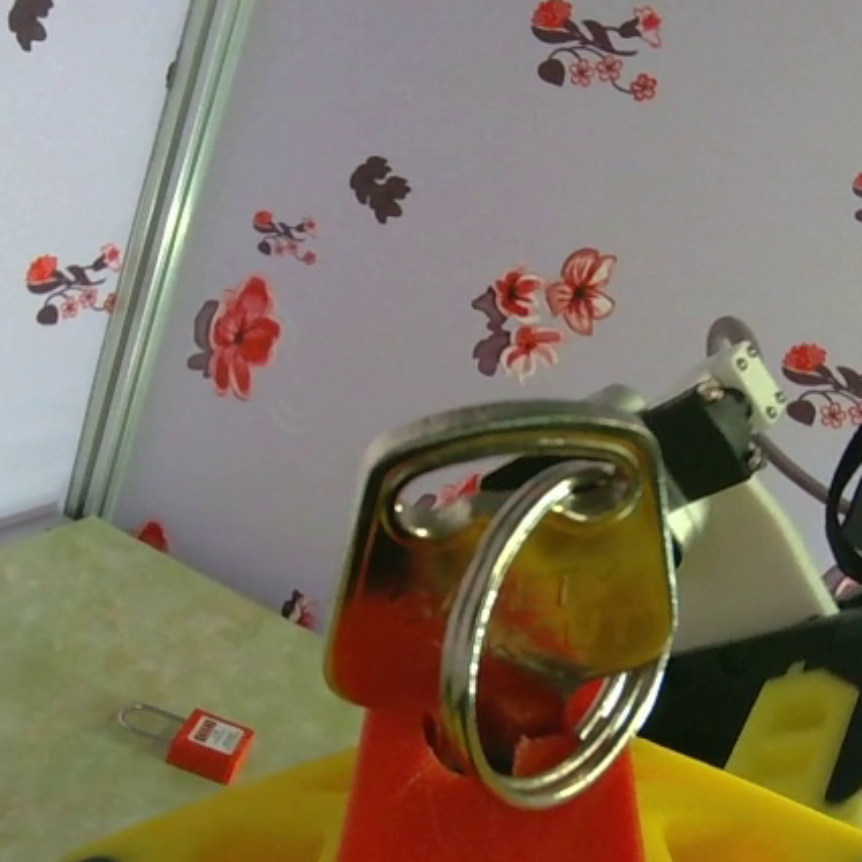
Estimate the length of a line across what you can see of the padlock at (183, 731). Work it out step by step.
Real size: about 3.5 cm
Edge pixels: (172, 763), (191, 712)
Size in the image = sqrt((191 - 172)^2 + (763 - 712)^2) = 54 px
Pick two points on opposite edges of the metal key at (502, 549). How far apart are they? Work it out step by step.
Real size: about 2.8 cm
Edge pixels: (346, 565), (668, 534)
Size in the image = sqrt((668 - 346)^2 + (565 - 534)^2) = 323 px
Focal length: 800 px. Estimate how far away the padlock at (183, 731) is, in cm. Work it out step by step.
Depth = focal length * real size / size in the image = 800 * 3.5 / 54 = 51.9 cm
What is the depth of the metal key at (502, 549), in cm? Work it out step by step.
Depth = focal length * real size / size in the image = 800 * 2.8 / 323 = 6.9 cm
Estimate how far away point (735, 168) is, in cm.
62.0
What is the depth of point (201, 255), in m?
0.74
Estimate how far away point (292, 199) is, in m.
0.71
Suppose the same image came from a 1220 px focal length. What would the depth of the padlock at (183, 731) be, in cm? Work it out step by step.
Depth = focal length * real size / size in the image = 1220 * 3.5 / 54 = 79.1 cm
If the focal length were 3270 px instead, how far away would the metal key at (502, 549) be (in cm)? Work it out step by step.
Depth = focal length * real size / size in the image = 3270 * 2.8 / 323 = 28.3 cm
